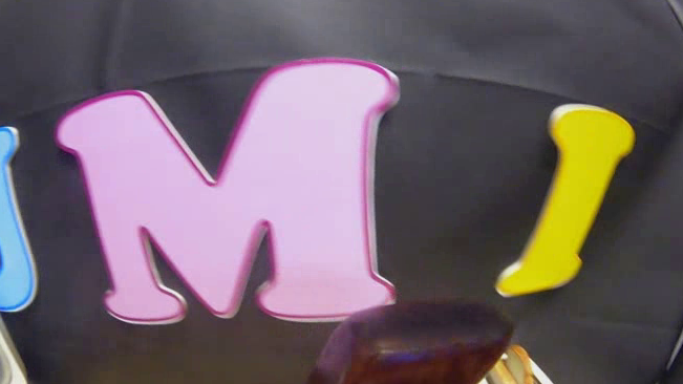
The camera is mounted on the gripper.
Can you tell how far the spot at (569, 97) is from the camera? 33.5 cm
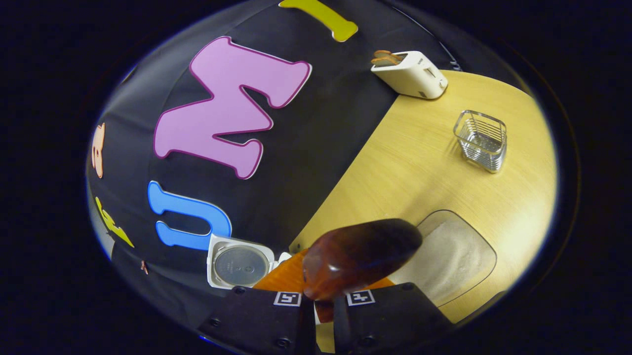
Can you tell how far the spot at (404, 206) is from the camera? 36.0 cm
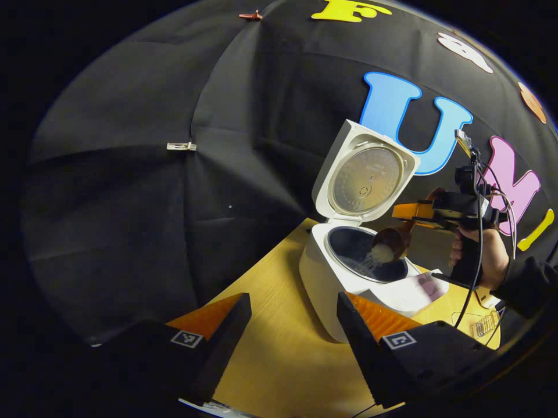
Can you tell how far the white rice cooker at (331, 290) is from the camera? 28.0 cm
